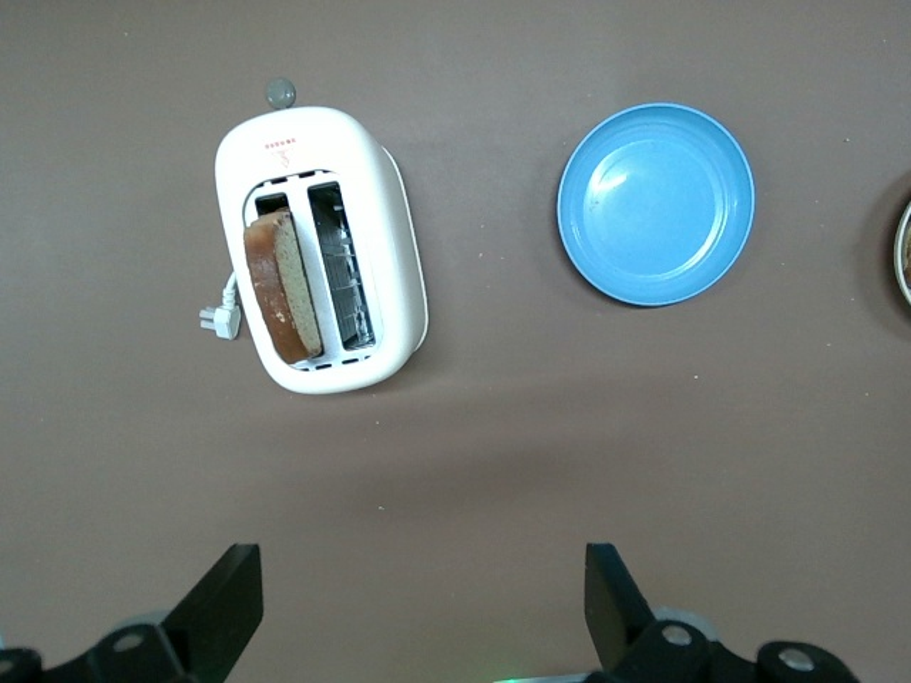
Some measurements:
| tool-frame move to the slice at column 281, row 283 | left by 10.8cm / up by 8.6cm / forward by 20.6cm |
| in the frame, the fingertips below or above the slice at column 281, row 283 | below |
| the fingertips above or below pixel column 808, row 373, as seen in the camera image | below |
